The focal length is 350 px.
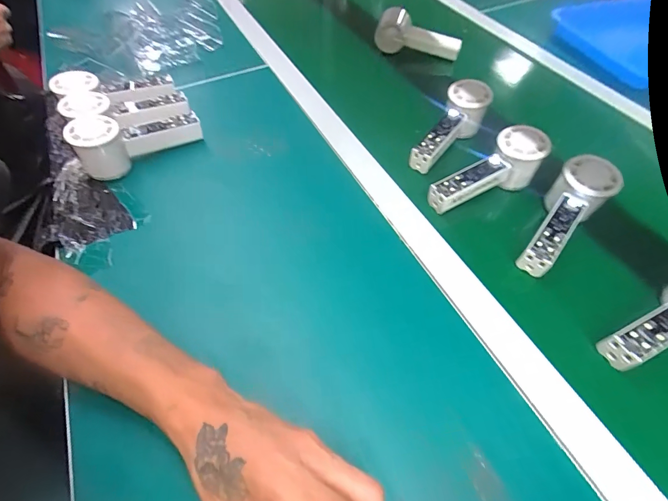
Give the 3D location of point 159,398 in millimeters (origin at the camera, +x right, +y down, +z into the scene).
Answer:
(-125, 105, 247)

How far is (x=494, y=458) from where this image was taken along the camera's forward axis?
0.289 metres

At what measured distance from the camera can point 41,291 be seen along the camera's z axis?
280 mm

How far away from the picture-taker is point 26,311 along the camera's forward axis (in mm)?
274

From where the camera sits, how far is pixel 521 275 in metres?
0.383

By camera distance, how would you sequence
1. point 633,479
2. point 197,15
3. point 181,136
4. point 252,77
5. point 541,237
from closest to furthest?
point 633,479
point 541,237
point 181,136
point 252,77
point 197,15

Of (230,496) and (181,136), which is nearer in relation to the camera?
(230,496)

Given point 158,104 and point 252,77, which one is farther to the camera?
point 252,77

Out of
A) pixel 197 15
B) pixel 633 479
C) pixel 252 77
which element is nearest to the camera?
pixel 633 479

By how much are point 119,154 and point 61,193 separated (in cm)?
8.4

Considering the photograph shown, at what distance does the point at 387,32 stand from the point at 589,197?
50.5cm

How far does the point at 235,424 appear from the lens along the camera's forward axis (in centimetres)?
23.5

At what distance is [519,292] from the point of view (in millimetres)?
385

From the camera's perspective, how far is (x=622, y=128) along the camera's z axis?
866 mm

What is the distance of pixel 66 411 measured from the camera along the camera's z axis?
27.9 centimetres

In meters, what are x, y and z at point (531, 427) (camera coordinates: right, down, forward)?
(0.164, 0.147, 0.288)

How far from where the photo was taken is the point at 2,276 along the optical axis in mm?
278

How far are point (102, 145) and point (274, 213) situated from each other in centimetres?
22.6

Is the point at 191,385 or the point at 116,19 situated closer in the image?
the point at 191,385

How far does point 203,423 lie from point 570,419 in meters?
0.288

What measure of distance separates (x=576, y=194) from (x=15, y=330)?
0.545m

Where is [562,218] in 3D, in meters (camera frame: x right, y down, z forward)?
(0.247, -0.034, 0.376)

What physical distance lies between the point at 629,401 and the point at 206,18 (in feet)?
2.831
